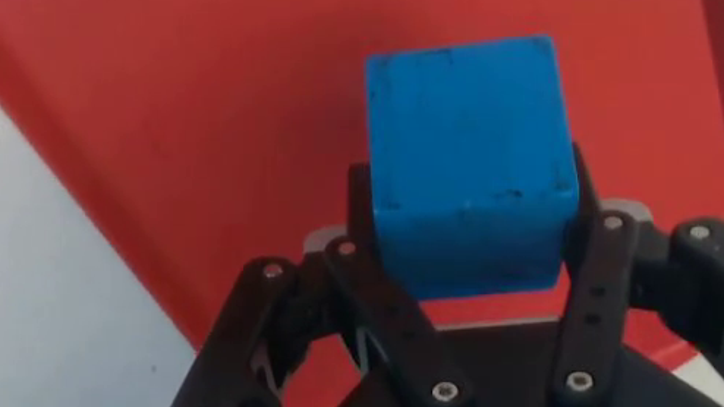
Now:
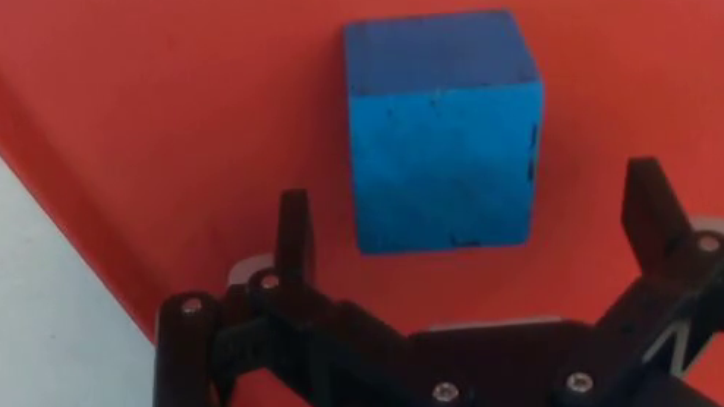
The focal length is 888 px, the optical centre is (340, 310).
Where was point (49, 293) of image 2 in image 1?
[7, 185]
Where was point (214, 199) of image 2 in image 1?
[145, 98]
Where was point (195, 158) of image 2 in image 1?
[126, 60]
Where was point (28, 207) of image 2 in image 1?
out of view
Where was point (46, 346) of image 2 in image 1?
[7, 234]
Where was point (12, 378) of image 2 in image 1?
out of view
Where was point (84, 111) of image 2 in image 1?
[28, 17]
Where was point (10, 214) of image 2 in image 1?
out of view
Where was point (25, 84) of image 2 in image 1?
out of view
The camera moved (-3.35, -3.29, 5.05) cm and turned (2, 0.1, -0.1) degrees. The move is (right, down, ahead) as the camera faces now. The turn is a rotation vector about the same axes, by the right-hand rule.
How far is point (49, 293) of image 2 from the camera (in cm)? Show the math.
Same point in image 1: (7, 185)
Lens distortion: small
Without the rotation = (7, 185) rotated by (-2, -0.1, 0.1) degrees = (7, 216)
Parallax in y = 216 - 293 = -77 px
Pixels from centre = 216 - 310 = -94 px
Depth = (focal length · move down - pixels from centre · move ahead) / parallax = (888 · (-3.29) - (-94) · 5.05) / (-77) = (-2921.52 - (-474.7)) / (-77) = -2446.82 / (-77) = 31.8 cm
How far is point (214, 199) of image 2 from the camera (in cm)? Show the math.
Same point in image 1: (145, 98)
Lens distortion: small
Without the rotation = (145, 98) rotated by (-2, -0.1, 0.1) degrees = (145, 130)
Parallax in x = 145 - 214 = -69 px
Pixels from centre = 145 - 340 = -195 px
Depth = (focal length · move right - pixels from centre · move ahead) / parallax = (888 · (-3.35) - (-195) · 5.05) / (-69) = (-2974.8 - (-984.75)) / (-69) = -1990.05 / (-69) = 28.8 cm
